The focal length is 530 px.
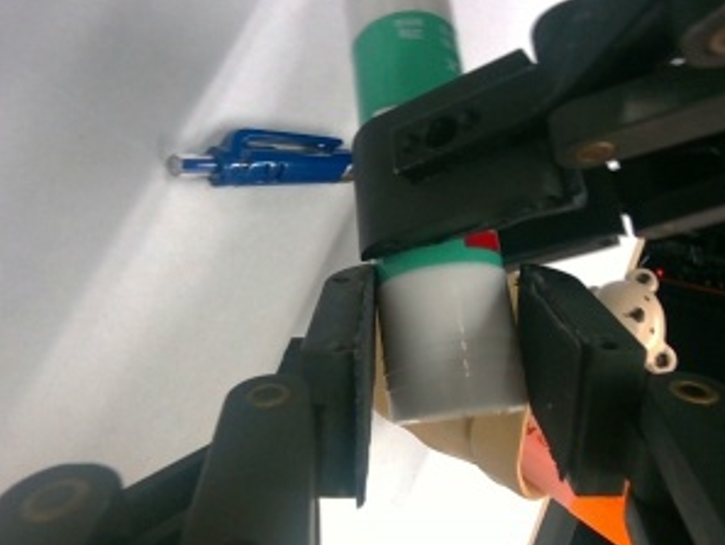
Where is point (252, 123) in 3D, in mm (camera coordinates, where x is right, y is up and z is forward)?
(-31, 43, 156)

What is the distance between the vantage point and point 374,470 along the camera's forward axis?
241 mm

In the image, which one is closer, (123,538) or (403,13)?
(123,538)

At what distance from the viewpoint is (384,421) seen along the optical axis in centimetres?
23.8

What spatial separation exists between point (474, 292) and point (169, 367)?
10.7 centimetres

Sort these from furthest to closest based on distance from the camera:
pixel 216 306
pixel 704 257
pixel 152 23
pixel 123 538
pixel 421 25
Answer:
pixel 704 257, pixel 216 306, pixel 152 23, pixel 421 25, pixel 123 538

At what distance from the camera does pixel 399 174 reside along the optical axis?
7.7 centimetres

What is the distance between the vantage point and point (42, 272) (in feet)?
0.413

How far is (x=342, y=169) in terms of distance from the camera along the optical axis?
0.566 feet

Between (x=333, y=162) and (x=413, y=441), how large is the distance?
153mm

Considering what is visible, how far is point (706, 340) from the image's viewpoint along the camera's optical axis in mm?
1550

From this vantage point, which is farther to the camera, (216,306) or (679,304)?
(679,304)

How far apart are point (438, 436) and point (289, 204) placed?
0.312 feet

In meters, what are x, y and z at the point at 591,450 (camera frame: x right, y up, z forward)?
(0.029, -0.023, 0.065)

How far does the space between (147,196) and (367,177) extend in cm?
7.9

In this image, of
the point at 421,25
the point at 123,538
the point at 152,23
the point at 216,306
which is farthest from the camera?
the point at 216,306

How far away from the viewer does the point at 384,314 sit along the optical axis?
0.280ft

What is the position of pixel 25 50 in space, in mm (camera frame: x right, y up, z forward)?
(-69, 46, 114)

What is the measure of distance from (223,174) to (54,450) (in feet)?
0.268

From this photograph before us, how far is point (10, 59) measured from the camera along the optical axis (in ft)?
0.370

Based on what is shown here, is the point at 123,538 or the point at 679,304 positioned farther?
the point at 679,304

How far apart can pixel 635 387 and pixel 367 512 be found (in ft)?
0.690

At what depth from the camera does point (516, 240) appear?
0.112 m
